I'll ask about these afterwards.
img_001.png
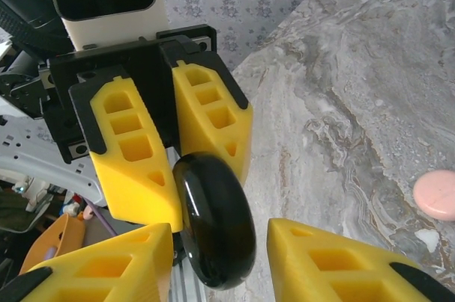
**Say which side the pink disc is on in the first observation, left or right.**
right

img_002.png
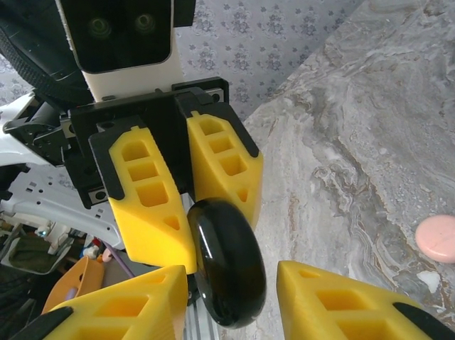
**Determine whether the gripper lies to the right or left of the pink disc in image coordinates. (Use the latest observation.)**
left

